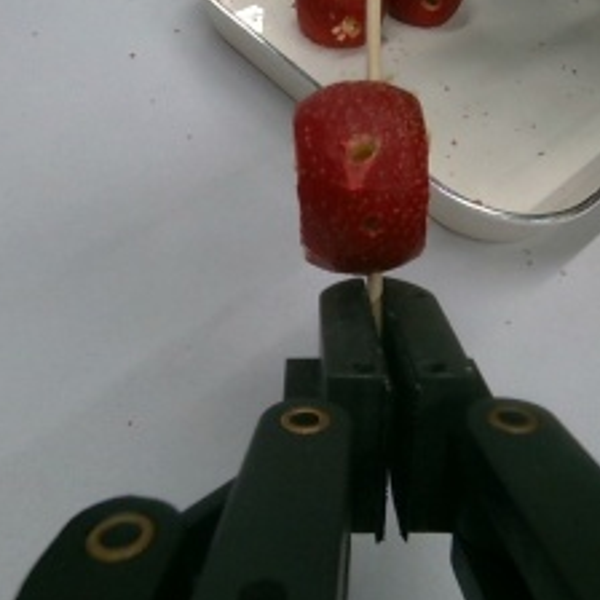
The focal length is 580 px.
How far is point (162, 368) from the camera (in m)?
0.130
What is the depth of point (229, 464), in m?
0.121
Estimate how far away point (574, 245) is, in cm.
16.1
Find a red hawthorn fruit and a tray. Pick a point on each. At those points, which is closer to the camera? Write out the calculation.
Red hawthorn fruit: pixel (360, 121), depth ≈ 8.0 cm
Tray: pixel (577, 70), depth ≈ 19.8 cm
Depths: 8.0 < 19.8
Closer to the camera: red hawthorn fruit
